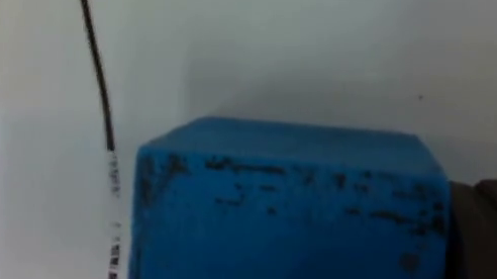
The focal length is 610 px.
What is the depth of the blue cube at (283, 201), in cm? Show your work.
Physical span ≈ 4.9 cm
Edge pixels: (133, 201), (450, 201)
Span in the image = 450 - 133 = 317 px
Depth = focal length · physical span / span in the image = 610 · 4.9 / 317 = 9.4 cm
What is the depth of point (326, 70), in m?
0.146
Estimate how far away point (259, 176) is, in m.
0.097
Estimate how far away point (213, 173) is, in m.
0.098
